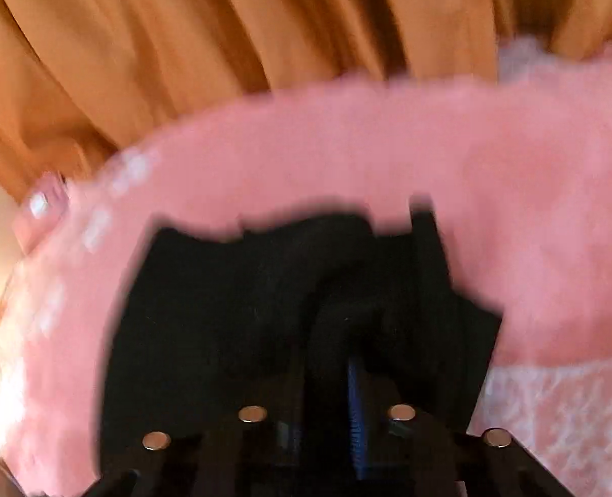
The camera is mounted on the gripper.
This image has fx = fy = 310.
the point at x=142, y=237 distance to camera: 38.9 centimetres
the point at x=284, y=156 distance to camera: 36.3 centimetres
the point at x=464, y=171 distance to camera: 24.8 centimetres
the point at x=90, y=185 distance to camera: 57.1 centimetres
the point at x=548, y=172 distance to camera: 21.2 centimetres
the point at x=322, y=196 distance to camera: 29.4 centimetres
